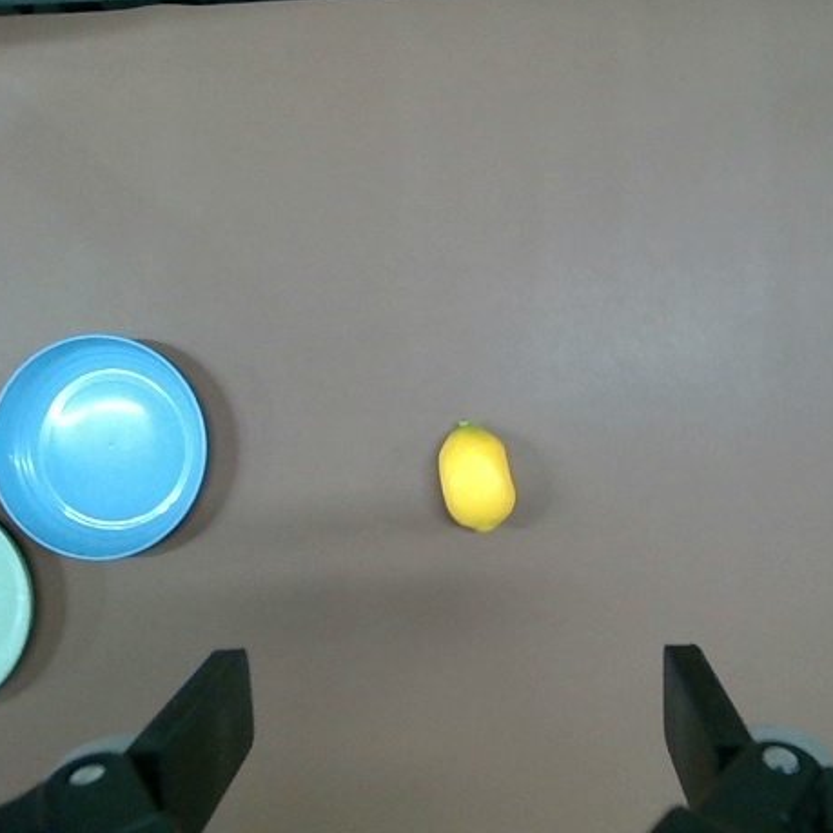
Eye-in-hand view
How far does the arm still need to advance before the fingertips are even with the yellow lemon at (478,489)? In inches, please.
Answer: Approx. 15.2 inches.
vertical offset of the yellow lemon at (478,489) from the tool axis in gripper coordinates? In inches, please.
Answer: Down by 2.2 inches.
